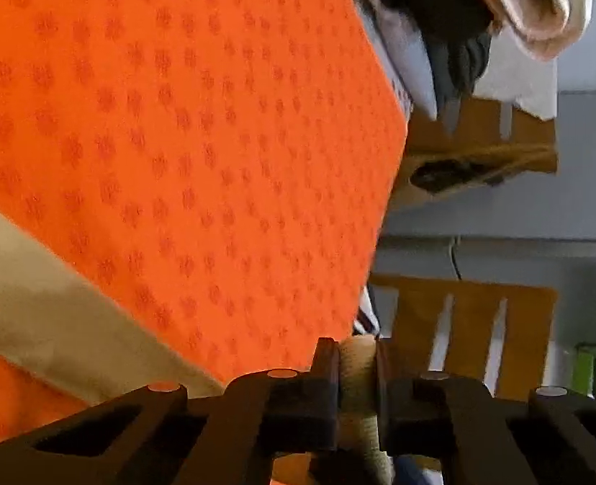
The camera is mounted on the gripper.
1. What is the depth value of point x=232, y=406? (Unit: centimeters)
Approximately 9.5cm.
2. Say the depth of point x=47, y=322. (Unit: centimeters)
Roughly 19.3cm from the viewpoint.
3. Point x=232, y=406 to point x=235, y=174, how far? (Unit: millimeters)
Roughly 230mm in a straight line.
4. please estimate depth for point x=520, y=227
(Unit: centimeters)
119.5cm, roughly.
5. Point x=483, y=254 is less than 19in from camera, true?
no
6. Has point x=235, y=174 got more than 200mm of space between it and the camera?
yes
